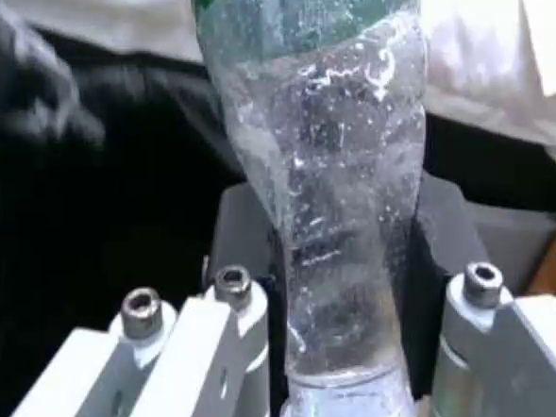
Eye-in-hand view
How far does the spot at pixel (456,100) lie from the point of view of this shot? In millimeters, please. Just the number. 878
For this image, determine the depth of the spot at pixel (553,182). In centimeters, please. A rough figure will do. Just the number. 108
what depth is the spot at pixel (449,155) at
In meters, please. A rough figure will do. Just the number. 0.95
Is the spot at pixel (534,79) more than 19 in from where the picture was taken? Yes
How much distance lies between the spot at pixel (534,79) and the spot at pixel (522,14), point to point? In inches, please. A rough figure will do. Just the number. 4
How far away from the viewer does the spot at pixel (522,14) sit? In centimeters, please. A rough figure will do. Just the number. 84
